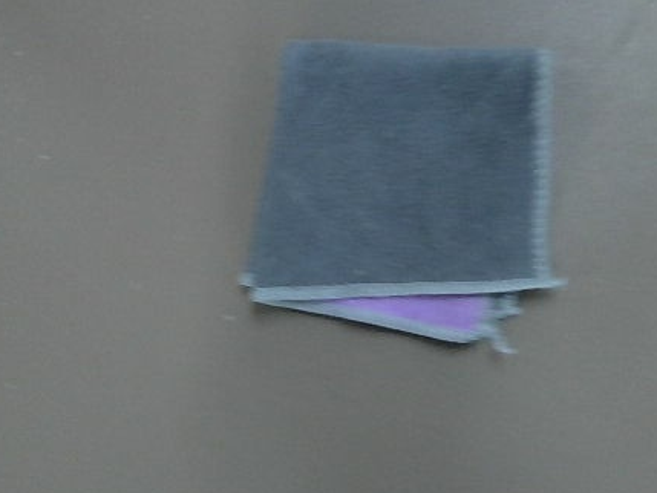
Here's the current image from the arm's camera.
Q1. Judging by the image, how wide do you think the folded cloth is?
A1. Maybe 5.5 inches.

